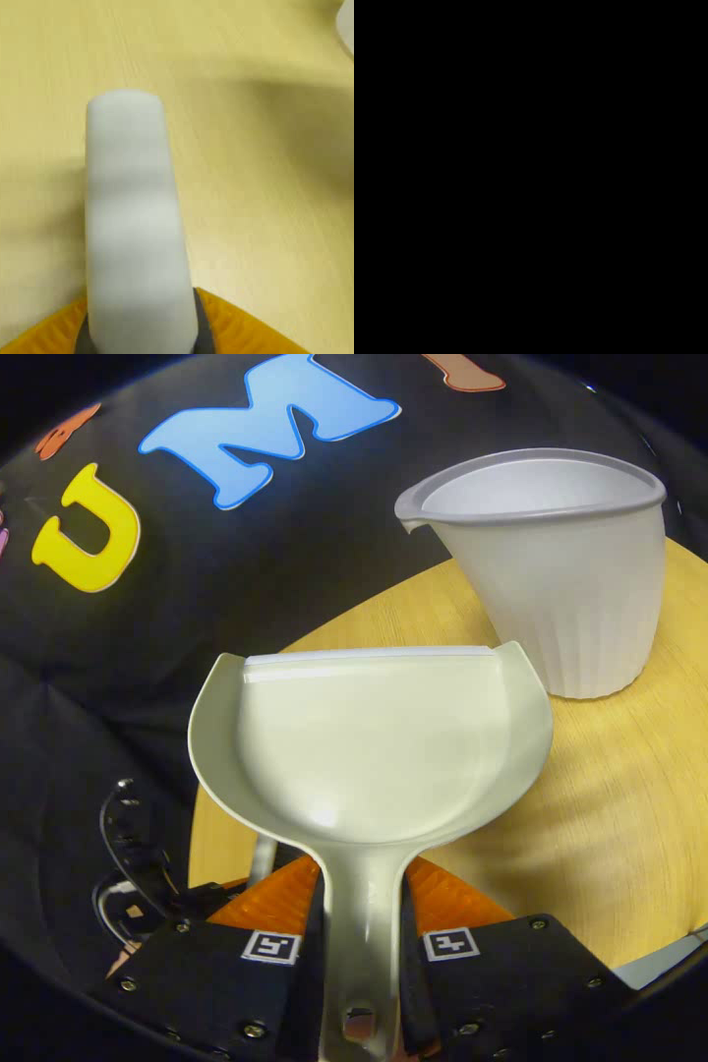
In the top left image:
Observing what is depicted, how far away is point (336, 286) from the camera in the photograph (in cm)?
21.0

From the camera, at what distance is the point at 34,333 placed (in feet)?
0.346

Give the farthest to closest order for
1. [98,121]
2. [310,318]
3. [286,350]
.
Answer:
[310,318]
[98,121]
[286,350]

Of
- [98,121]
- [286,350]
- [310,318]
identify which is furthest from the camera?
[310,318]

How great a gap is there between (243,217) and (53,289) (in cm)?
12.3

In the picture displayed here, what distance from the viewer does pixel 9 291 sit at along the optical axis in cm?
16.4

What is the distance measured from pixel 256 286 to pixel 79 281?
0.339ft

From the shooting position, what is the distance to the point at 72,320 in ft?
0.388

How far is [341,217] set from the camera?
9.19 inches

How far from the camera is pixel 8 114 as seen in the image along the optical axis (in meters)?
0.207

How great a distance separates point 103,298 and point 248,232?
12.5 centimetres

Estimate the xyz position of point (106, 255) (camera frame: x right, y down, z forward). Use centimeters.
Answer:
(-2.3, 3.0, 11.3)

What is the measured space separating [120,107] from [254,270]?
137 millimetres

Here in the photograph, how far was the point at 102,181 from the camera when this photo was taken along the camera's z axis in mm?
123

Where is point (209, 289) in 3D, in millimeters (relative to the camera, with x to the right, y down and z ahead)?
(20, 75, 193)

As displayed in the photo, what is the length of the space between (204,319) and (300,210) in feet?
0.442

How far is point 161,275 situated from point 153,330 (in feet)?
0.071

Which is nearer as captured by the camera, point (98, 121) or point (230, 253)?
point (98, 121)

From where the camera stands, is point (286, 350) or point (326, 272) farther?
point (326, 272)

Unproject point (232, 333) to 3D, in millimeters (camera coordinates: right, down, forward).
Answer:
(20, 63, 110)

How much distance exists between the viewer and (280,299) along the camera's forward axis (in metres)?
0.198

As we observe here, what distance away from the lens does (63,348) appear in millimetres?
98

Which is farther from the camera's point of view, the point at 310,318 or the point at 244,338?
the point at 310,318
